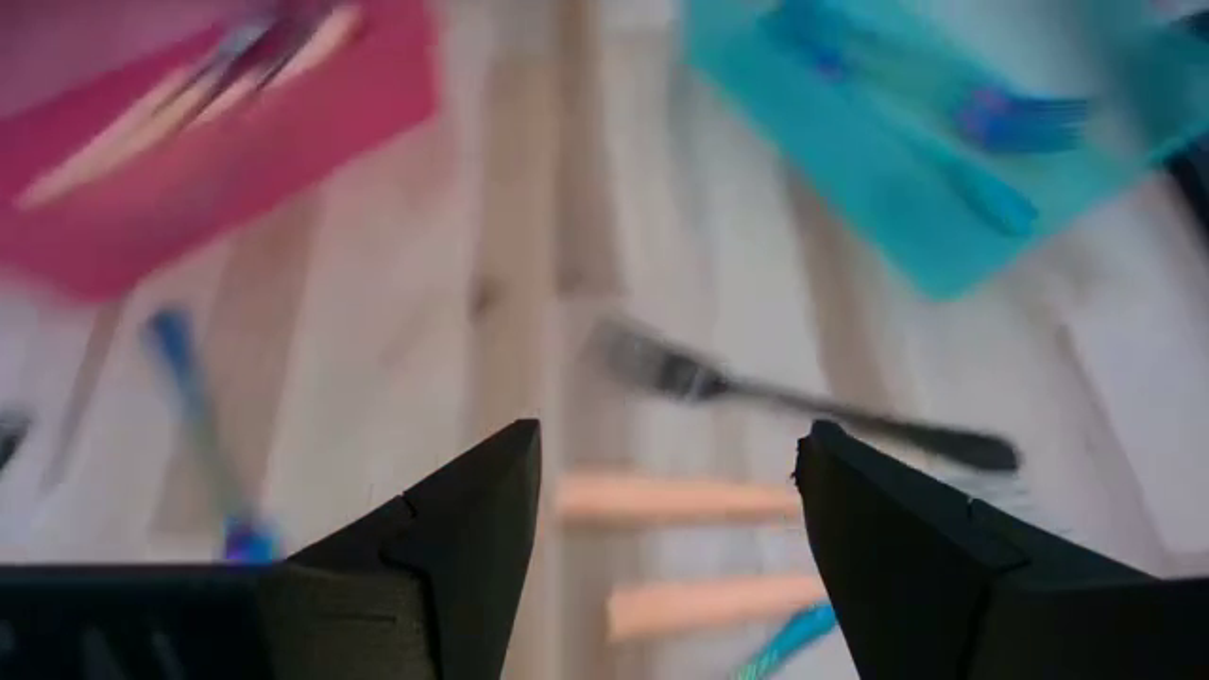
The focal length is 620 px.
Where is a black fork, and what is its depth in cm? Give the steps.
Pixel: (794, 401)
Endpoints: (586, 338), (1009, 473)
Size in pixels = sqrt((1009 - 586)**2 + (473 - 338)**2) = 444 px
Physical size ~ 20.5 cm
Distance = focal length * physical size / size in pixels = 620 * 20.5 / 444 = 28.6 cm
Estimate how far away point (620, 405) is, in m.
0.290
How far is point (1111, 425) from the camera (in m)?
0.287
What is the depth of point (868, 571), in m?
0.079
